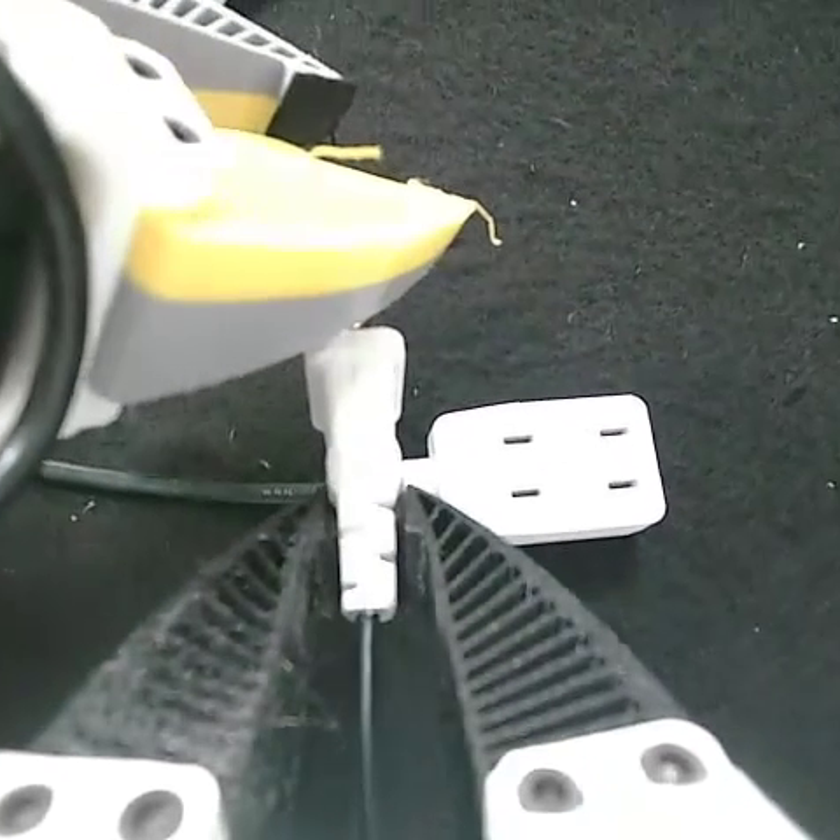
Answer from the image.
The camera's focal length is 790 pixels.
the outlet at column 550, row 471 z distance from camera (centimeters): 17
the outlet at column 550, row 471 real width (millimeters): 31
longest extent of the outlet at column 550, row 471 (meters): 0.05
